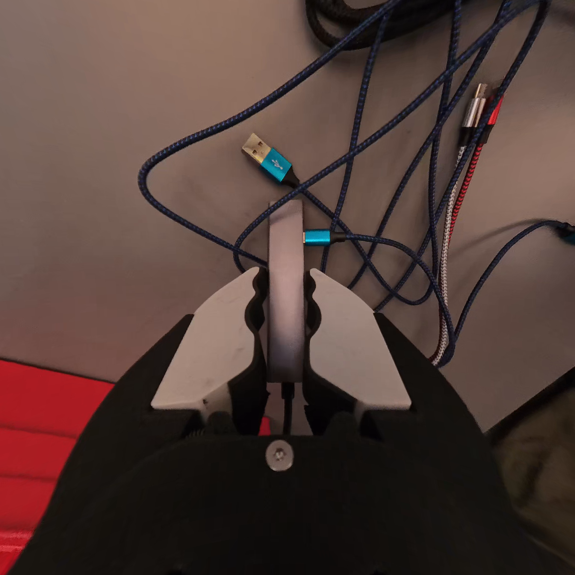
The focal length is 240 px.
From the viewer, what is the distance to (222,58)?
0.118m

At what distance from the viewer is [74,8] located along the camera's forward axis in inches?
4.19

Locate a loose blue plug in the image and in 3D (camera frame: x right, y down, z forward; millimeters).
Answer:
(269, 162), at (-10, -69, 133)

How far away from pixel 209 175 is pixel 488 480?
16.5 centimetres

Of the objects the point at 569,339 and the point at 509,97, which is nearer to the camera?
the point at 509,97

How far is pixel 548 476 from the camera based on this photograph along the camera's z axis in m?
0.261

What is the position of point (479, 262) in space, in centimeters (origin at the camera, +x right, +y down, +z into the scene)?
(14.7, -1.9, 18.5)

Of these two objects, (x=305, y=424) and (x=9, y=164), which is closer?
(x=9, y=164)

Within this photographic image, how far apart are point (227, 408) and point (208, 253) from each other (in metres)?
0.118

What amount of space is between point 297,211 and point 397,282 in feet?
0.330

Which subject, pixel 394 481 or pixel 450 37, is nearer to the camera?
pixel 394 481

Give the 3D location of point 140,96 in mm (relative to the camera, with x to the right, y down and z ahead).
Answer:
(-74, -97, 122)

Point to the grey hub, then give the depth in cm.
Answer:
[285, 289], 13.5 cm

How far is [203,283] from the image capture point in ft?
0.574

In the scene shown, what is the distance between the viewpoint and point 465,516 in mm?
42

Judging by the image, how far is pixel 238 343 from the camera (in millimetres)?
81

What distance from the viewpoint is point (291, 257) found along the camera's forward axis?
139mm

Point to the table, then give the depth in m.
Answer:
(93, 155), 0.132 m

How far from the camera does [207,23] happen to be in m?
0.112

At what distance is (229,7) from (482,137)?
147 millimetres
